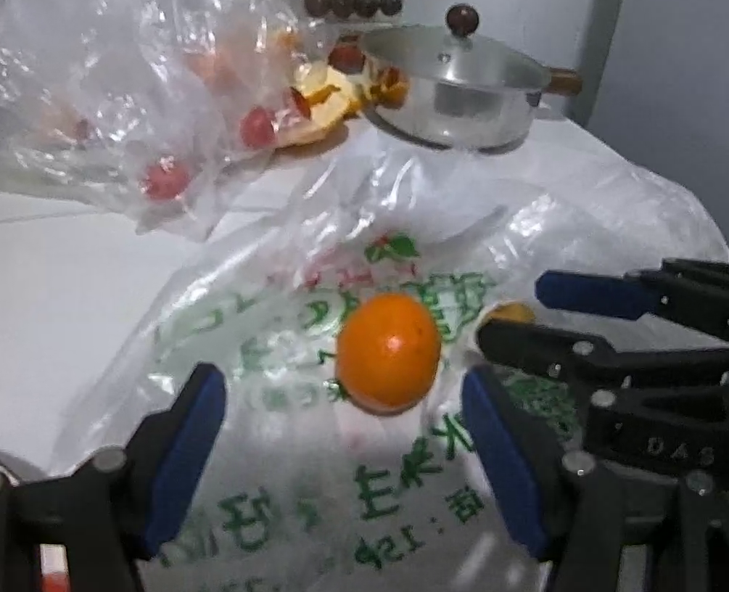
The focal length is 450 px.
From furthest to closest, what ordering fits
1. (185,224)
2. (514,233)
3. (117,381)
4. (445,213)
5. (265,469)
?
1. (185,224)
2. (514,233)
3. (445,213)
4. (265,469)
5. (117,381)

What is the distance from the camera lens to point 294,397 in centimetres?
17.7

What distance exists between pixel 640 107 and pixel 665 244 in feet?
1.270

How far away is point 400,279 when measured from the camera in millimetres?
203

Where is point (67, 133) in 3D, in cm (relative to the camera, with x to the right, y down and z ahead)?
(-18.8, -10.0, 22.1)

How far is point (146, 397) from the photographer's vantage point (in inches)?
5.20

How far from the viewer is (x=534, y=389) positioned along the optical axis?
19.3 cm

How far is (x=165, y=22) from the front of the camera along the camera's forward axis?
210 millimetres

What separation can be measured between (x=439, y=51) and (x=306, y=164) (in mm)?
140

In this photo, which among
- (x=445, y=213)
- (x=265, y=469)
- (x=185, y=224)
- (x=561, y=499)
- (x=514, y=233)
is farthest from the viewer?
(x=185, y=224)

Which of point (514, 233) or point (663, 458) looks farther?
point (514, 233)

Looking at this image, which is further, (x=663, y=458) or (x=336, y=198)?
(x=336, y=198)

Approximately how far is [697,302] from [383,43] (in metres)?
0.299

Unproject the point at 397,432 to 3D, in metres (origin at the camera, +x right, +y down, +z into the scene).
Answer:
(0.014, 0.055, 0.173)

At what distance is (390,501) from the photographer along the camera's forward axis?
0.503ft

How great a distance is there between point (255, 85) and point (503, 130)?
193mm

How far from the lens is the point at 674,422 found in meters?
0.089

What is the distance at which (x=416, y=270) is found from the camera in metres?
0.197

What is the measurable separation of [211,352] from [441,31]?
0.321m

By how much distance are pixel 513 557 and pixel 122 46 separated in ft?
1.028

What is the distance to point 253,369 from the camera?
0.181 m

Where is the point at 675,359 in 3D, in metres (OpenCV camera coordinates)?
(0.095, 0.021, 0.111)

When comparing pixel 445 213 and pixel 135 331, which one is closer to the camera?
pixel 135 331
